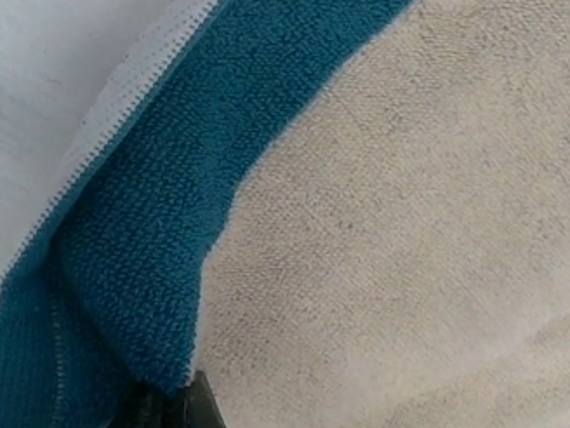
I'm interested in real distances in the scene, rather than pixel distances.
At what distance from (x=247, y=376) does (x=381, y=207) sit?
0.061 m

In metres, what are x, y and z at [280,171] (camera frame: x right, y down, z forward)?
(-0.002, -0.011, 0.177)

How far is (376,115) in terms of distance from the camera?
7.07 inches

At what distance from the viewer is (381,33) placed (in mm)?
173

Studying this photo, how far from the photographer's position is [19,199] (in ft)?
0.531

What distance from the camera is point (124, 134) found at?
144mm

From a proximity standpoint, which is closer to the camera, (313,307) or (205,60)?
(205,60)

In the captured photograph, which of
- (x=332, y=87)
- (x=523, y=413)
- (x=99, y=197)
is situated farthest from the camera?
(x=523, y=413)

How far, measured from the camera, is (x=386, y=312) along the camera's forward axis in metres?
0.199

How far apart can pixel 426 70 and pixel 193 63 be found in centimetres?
6.1

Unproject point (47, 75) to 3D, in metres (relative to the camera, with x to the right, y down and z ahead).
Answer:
(-0.055, -0.032, 0.155)

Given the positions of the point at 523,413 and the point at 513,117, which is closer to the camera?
the point at 513,117

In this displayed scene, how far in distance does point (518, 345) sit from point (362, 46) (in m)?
0.107

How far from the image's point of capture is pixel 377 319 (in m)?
0.199

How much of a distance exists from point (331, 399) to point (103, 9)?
126 mm

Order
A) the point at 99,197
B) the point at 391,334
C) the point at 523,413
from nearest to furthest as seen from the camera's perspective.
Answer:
1. the point at 99,197
2. the point at 391,334
3. the point at 523,413

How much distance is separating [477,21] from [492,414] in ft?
0.401

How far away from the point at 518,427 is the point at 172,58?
6.50 inches

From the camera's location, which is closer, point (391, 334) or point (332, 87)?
point (332, 87)

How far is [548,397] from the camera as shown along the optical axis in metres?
0.225

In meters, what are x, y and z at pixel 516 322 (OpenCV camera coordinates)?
(0.070, 0.033, 0.213)

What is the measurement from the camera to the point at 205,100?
0.162 meters

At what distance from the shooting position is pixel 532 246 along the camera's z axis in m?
0.205
